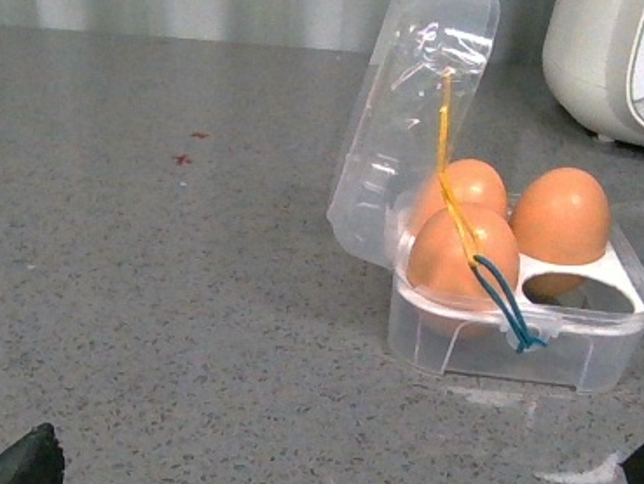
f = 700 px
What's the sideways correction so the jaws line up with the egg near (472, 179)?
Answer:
7.1 centimetres to the right to line up with the egg near (472, 179).
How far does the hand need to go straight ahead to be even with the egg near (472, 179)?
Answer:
20.3 centimetres or so.
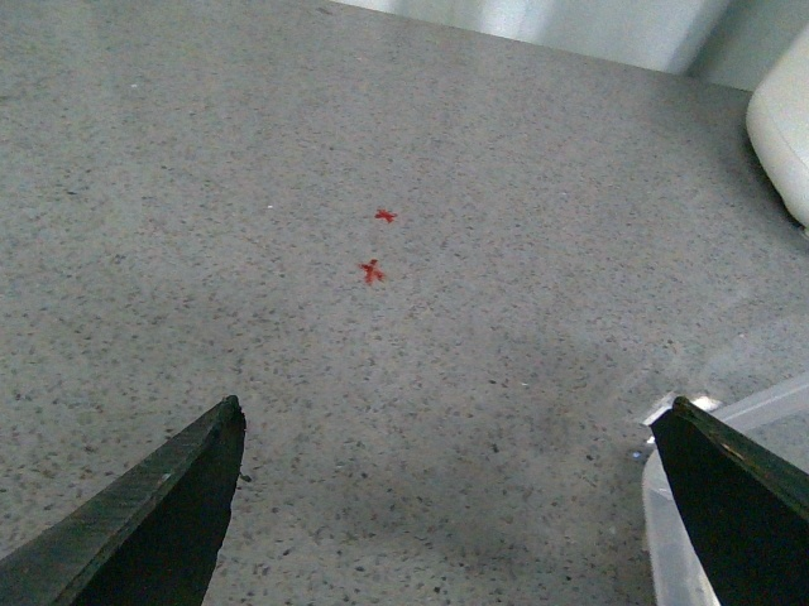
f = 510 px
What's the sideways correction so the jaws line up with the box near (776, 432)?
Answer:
17.8 centimetres to the right to line up with the box near (776, 432).
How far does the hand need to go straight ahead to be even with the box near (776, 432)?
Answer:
10.8 centimetres or so.
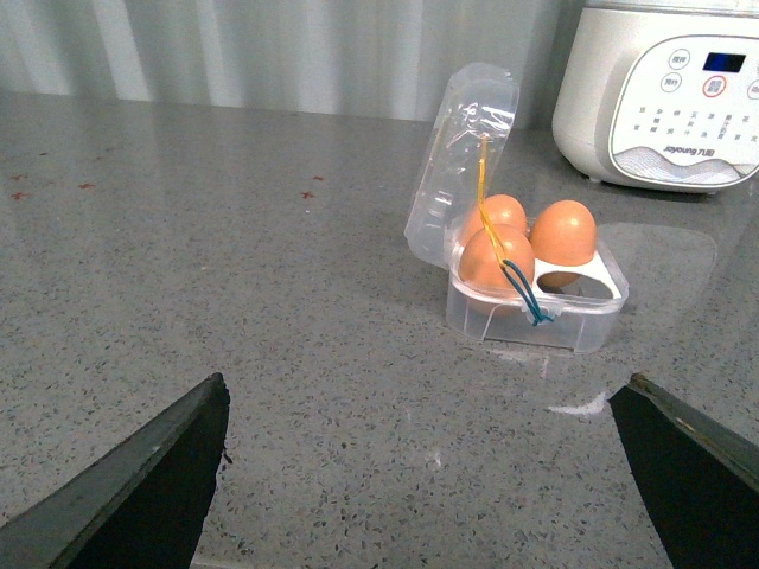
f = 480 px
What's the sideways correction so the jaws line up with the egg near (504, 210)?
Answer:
6.9 centimetres to the right to line up with the egg near (504, 210).
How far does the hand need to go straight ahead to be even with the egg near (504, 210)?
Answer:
20.1 centimetres or so.
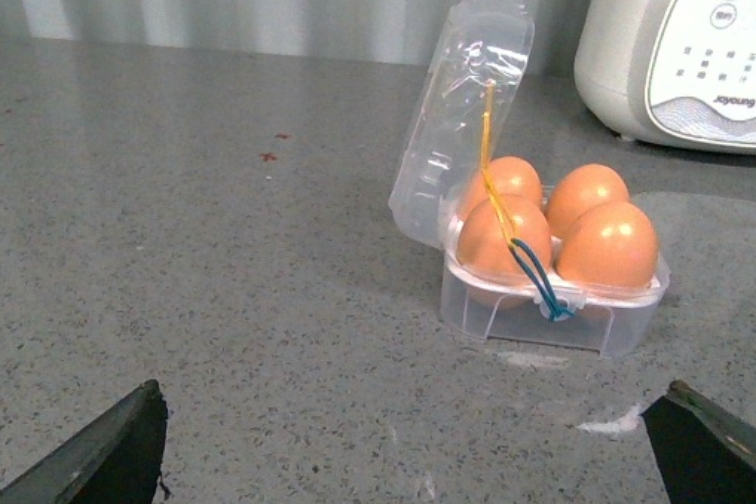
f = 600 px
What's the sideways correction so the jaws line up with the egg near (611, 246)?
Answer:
10.1 centimetres to the right to line up with the egg near (611, 246).
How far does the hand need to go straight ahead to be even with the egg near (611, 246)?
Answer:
14.7 centimetres or so.
